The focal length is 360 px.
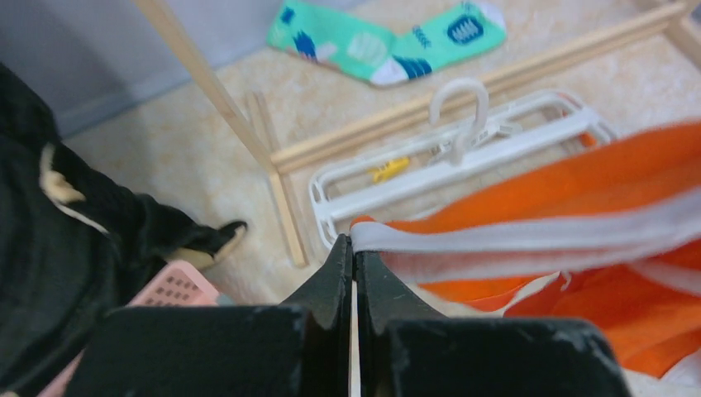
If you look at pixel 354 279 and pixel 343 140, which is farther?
pixel 343 140

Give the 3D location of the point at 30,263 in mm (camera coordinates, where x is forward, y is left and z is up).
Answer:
(305, 282, -56)

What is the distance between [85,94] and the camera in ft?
1.817

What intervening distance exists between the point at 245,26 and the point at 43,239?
0.420 m

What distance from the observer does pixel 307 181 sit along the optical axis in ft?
1.582

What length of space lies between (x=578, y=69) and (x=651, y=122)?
0.381ft

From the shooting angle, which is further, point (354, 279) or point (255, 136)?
point (255, 136)

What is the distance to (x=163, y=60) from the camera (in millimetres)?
564

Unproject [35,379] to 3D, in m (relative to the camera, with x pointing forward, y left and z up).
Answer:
(0.336, 0.304, -0.172)

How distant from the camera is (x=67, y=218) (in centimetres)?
33.8

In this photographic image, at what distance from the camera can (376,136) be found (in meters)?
0.486

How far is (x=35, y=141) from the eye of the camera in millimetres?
327

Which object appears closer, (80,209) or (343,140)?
(80,209)

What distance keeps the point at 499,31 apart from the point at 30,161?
584 mm

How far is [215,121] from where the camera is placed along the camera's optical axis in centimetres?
53.6

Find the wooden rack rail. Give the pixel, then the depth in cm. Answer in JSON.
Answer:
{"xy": [496, 74], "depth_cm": 46.1}

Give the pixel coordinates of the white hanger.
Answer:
[463,145]

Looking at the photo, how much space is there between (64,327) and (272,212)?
239mm

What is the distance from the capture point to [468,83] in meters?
0.338
